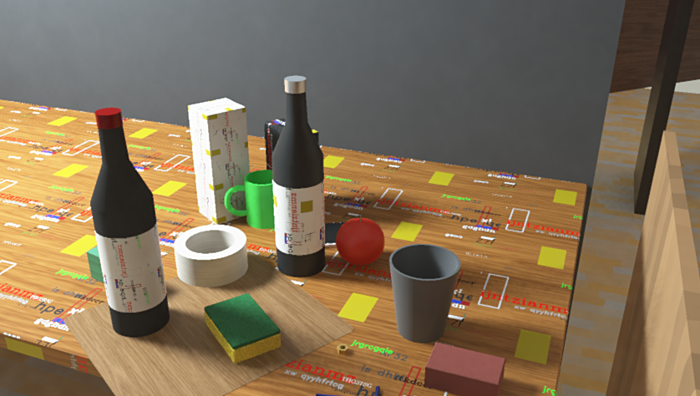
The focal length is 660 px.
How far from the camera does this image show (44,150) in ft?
4.896

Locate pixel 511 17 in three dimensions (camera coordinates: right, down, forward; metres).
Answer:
(0.307, -0.342, 1.261)

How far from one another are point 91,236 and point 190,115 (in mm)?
267

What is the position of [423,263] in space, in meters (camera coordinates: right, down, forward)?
(0.100, 0.089, 0.905)

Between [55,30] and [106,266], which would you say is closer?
[106,266]

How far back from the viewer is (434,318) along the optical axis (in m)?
0.854

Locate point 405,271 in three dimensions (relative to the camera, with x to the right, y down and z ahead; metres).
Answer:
(0.075, 0.100, 0.901)

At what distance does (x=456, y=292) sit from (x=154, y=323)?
43.0 centimetres

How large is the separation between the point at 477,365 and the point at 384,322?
168 millimetres

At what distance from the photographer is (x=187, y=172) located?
138.4cm

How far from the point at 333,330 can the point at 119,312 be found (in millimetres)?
282

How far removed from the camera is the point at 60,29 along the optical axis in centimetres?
166.3

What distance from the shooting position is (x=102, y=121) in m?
0.778

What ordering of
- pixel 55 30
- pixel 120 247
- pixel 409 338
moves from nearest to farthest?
pixel 120 247
pixel 409 338
pixel 55 30

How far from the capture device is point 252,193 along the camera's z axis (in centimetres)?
113.6

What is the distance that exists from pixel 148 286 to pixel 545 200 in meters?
0.764

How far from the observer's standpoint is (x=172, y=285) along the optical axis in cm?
99.7

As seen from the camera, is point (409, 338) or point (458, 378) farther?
point (409, 338)

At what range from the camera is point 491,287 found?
39.17 inches

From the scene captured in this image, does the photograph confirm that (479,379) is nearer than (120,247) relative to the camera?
Yes

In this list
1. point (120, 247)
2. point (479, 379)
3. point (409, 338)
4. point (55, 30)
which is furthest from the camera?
point (55, 30)

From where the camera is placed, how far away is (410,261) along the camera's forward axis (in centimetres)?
90.1

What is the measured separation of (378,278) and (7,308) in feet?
1.757
